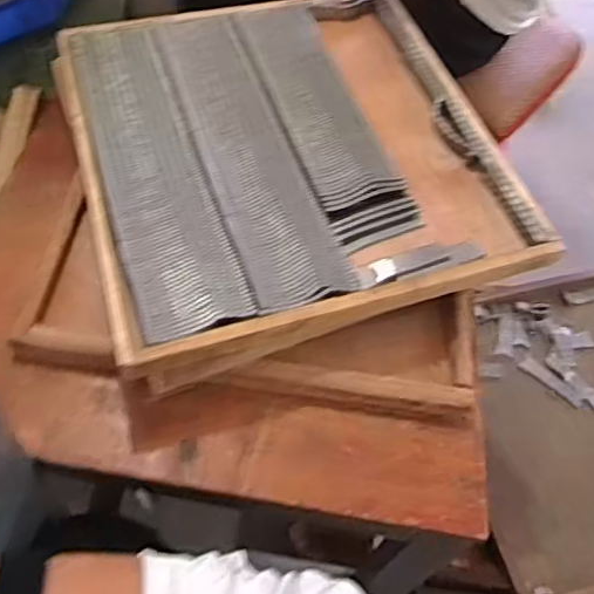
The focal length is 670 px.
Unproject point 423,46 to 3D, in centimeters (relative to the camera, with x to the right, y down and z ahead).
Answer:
(14.5, -28.6, 73.0)

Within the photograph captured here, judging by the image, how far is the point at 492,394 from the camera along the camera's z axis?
0.992m

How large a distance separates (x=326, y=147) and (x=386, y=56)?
18.0 centimetres

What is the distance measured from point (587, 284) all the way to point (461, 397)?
591 millimetres

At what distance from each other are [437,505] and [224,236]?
276 millimetres

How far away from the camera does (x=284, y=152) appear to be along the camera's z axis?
0.632 metres

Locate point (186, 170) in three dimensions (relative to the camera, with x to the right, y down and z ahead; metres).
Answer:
(-0.103, -0.119, 0.611)

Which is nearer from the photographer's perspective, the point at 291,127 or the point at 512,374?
the point at 291,127

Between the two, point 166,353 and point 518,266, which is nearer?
point 166,353

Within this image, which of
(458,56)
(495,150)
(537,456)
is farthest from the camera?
(537,456)

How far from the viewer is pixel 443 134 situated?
0.683 m

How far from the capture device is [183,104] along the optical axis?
64.8 cm

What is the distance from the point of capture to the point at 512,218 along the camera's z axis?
64.2cm

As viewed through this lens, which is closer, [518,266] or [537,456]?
[518,266]

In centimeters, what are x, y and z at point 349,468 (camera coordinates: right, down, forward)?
(4.2, 13.3, 59.1)

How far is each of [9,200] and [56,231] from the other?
0.324ft

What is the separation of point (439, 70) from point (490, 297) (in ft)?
1.507

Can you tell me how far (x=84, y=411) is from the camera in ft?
1.913

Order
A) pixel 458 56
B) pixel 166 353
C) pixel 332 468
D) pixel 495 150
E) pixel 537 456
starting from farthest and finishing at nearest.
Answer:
pixel 537 456 > pixel 458 56 > pixel 495 150 > pixel 332 468 > pixel 166 353

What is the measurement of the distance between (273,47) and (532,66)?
450mm

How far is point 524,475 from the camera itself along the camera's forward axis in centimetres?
92.8

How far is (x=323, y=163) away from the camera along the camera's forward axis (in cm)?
62.8

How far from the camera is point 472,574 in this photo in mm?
886
